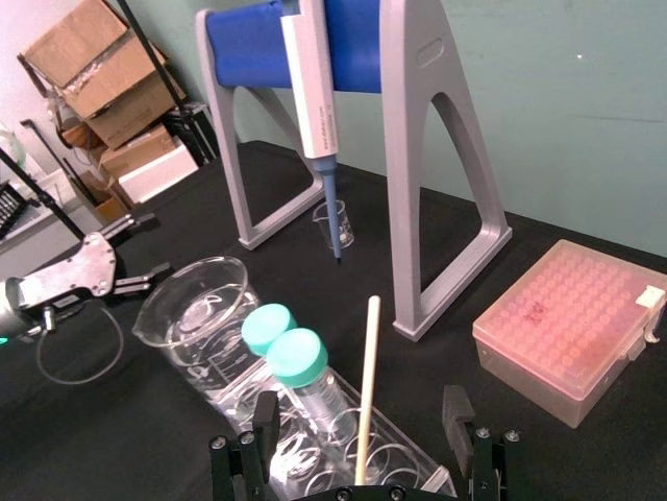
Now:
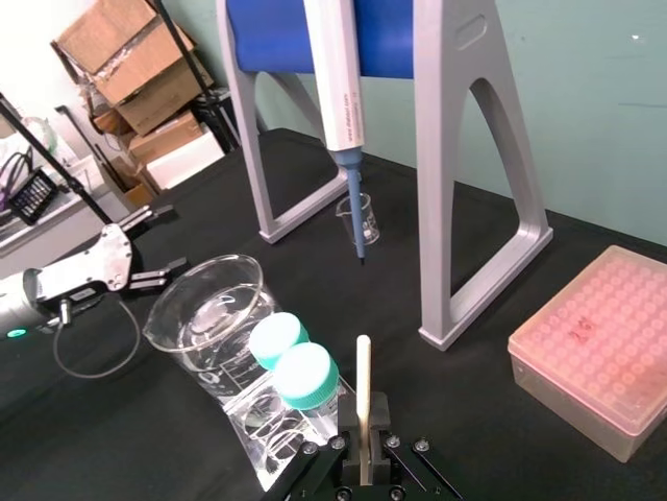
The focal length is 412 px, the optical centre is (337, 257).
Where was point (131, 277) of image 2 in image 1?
[116, 282]
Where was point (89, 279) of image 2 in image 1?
[72, 286]
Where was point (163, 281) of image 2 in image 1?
[147, 285]
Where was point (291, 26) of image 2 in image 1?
[268, 45]
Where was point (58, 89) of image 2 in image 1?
[25, 102]
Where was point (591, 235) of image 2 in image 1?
[544, 233]
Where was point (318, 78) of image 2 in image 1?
[295, 92]
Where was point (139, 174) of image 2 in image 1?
[109, 188]
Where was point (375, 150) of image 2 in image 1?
[348, 160]
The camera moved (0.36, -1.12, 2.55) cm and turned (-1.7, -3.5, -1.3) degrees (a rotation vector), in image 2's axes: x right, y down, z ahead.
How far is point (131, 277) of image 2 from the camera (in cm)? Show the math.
In image 1: (116, 282)
Lens distortion: small
Without the rotation = (116, 282) rotated by (1.7, 3.5, 1.3) degrees = (147, 265)
Parallax in x = 147 − 131 = 16 px
Pixels from centre = 147 − 337 = -190 px
Depth = (focal length × move right − pixels from centre × move ahead) / parallax = (412 × 0.36 − (-190) × 2.55) / 16 = (148.32 − (-484.5)) / 16 = 632.82 / 16 = 39.6 cm
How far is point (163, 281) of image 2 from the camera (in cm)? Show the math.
In image 1: (147, 285)
Lens distortion: small
Without the rotation = (147, 285) rotated by (1.7, 3.5, 1.3) degrees = (177, 268)
Parallax in x = 177 − 163 = 14 px
Pixels from centre = 177 − 337 = -160 px
Depth = (focal length × move right − pixels from centre × move ahead) / parallax = (412 × 0.36 − (-160) × 2.55) / 14 = (148.32 − (-408)) / 14 = 556.32 / 14 = 39.7 cm
